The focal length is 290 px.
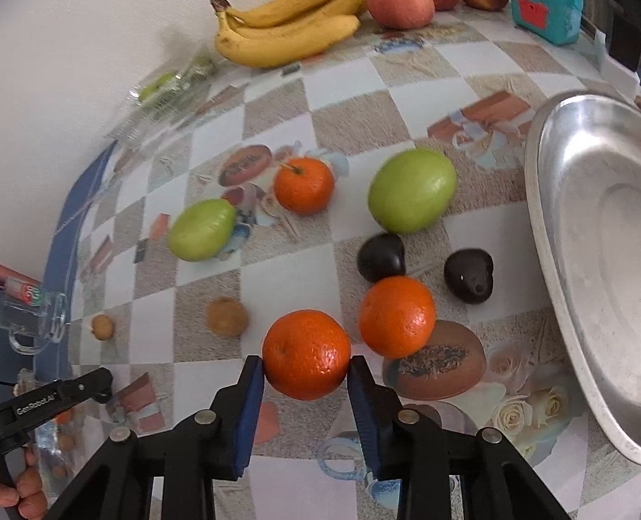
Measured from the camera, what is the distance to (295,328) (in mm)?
108

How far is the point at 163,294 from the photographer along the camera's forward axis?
0.211 m

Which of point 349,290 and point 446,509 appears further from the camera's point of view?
point 349,290

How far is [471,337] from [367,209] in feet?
0.309

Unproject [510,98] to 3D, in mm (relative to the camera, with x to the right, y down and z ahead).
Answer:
(147, -129, 158)

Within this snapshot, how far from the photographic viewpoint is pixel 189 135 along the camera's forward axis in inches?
11.09

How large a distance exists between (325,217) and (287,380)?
0.106 m

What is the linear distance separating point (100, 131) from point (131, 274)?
42.8 centimetres

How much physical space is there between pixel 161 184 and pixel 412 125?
0.252 meters

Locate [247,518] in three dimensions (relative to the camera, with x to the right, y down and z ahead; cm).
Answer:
(-4.4, 16.3, 12.1)

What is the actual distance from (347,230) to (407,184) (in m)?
0.052

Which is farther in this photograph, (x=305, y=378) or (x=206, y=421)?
(x=305, y=378)

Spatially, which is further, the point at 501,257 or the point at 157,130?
the point at 157,130

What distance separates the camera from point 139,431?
6.81 inches

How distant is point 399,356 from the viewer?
0.117m

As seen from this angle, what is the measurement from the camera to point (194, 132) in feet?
0.918

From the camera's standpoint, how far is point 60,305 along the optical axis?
29.5cm

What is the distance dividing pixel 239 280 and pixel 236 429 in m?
0.129

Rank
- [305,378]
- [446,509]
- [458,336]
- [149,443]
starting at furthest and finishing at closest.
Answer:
[458,336], [305,378], [149,443], [446,509]

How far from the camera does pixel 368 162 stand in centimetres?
18.1

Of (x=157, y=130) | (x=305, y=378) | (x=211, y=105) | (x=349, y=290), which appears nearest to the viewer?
(x=305, y=378)

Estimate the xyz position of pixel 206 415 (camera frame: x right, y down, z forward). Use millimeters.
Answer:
(-33, 44, 68)

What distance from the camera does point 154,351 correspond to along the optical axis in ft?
0.639
